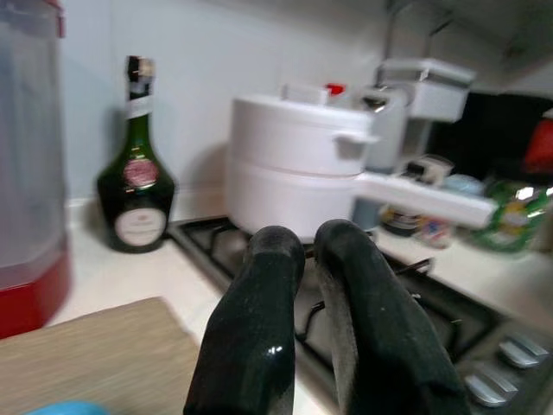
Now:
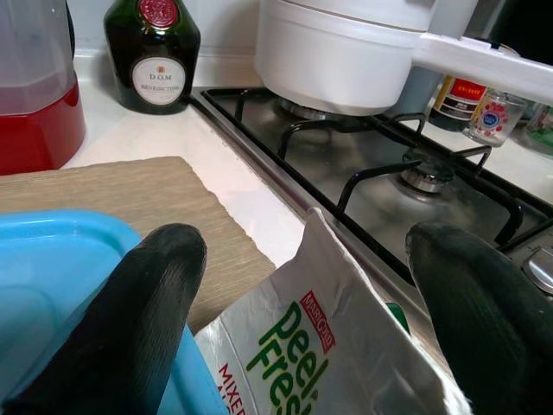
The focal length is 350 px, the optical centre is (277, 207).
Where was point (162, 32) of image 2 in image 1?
[144, 188]
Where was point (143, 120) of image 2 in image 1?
[126, 260]
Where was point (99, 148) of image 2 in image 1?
[86, 294]
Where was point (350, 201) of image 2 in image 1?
[311, 328]
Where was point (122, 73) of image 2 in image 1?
[109, 222]
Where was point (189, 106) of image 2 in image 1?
[167, 241]
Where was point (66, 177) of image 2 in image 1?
[56, 333]
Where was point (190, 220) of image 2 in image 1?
[170, 365]
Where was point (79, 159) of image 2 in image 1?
[67, 309]
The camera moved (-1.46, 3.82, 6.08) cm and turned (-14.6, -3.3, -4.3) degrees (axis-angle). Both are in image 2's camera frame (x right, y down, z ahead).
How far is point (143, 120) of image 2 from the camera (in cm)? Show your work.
In image 1: (126, 260)
Lens distortion: small
Corrected for the turn = (126, 260) rotated by (14.6, 3.3, 4.3) degrees = (150, 160)
Parallax in y = 160 - 120 = 40 px
Pixels from centre = 160 - 207 = -47 px
Depth = (focal length * move down - pixels from centre * move ahead) / parallax = (350 * 3.82 - (-47) * 6.08) / 40 = (1337 - (-285.76)) / 40 = 1622.76 / 40 = 40.6 cm
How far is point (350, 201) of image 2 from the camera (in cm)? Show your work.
In image 1: (311, 328)
Lens distortion: small
Corrected for the turn = (311, 328) rotated by (14.6, 3.3, 4.3) degrees = (324, 238)
Parallax in y = 238 - 201 = 37 px
Pixels from centre = 238 - 207 = 31 px
Depth = (focal length * move down - pixels from centre * move ahead) / parallax = (350 * 3.82 - 31 * 6.08) / 37 = (1337 - 188.48) / 37 = 1148.52 / 37 = 31.0 cm
